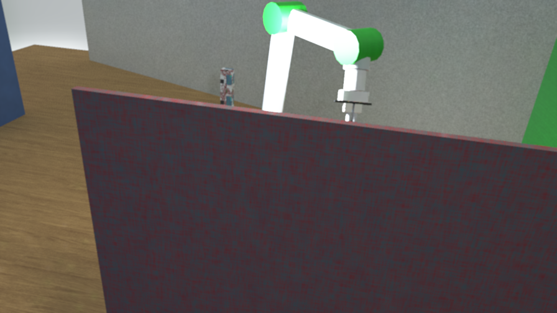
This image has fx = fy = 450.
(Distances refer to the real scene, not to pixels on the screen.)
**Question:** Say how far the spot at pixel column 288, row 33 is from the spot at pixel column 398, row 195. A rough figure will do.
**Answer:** Measured point to point, the spot at pixel column 288, row 33 and the spot at pixel column 398, row 195 are 78 cm apart.

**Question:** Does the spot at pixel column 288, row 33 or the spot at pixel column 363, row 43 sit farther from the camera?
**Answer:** Of the two, the spot at pixel column 288, row 33 and the spot at pixel column 363, row 43, the farther is the spot at pixel column 288, row 33.

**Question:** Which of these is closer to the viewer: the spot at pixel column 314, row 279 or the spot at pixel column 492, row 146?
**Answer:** Depth-wise, of the spot at pixel column 314, row 279 and the spot at pixel column 492, row 146, the nearer is the spot at pixel column 492, row 146.

